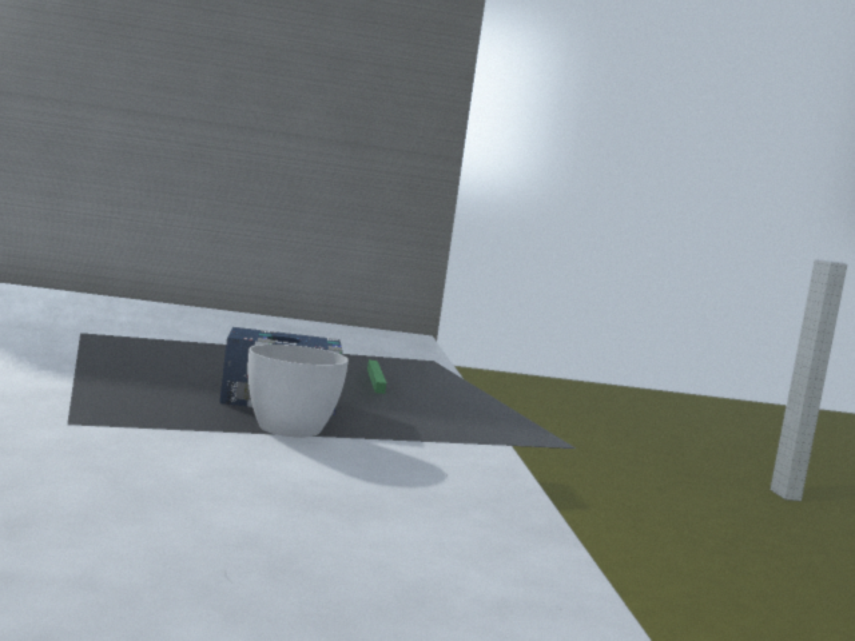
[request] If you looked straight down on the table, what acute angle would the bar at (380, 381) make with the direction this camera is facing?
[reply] 8°
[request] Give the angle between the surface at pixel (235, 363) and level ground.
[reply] 90°
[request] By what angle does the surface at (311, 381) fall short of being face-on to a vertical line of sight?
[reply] 85°
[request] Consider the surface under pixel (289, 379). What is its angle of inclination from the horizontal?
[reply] 85°
